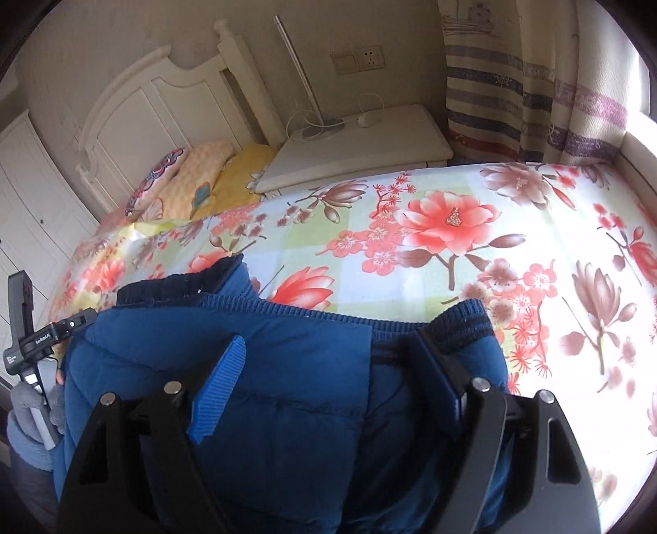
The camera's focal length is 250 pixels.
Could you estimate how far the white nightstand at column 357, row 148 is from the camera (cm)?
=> Approx. 60.1cm.
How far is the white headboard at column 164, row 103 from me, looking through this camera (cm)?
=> Approx. 73.6cm.
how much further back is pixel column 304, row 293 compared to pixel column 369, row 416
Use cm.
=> Approx. 8.3cm.
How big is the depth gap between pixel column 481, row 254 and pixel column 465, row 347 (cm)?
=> Approx. 5.7cm.
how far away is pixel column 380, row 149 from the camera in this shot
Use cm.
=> Approx. 56.5cm.
